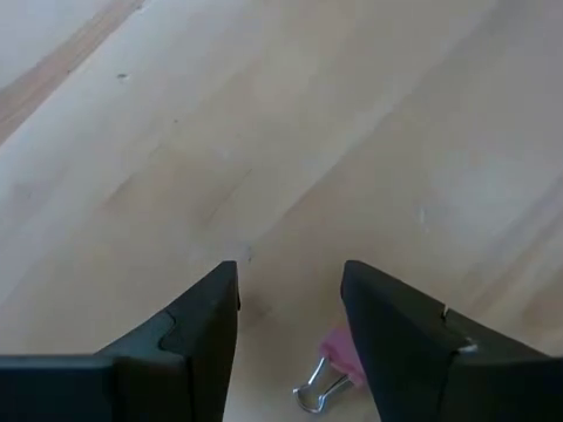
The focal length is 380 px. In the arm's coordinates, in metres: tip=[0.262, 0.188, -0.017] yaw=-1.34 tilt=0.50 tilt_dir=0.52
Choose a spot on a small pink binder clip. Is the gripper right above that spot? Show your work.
Small pink binder clip: pixel (326, 365)
Going straight down, the gripper lands at: (299, 280)
Error right in the picture ≈ 0.007 m
Error up in the picture ≈ -0.022 m
Picture right, in the arm's axes = (cos(yaw), sin(yaw)) = (cos(-1.34), sin(-1.34)) = (0.229, -0.973)
Picture up, in the arm's axes = (-sin(yaw), cos(yaw)) = (0.973, 0.229)
Move = error right * picture right + error up * picture up = 0.007 * (0.229, -0.973) + (-0.022) * (0.973, 0.229) = (-0.020, -0.012) m
Goal = tip + move = (0.262, 0.188) + (-0.020, -0.012) = (0.242, 0.176) m
Length of the move = sqrt((-0.020)^2 + (-0.012)^2) = 0.023 m
Lined up (within 0.02 m)? 0.023 >= 0.02, so no
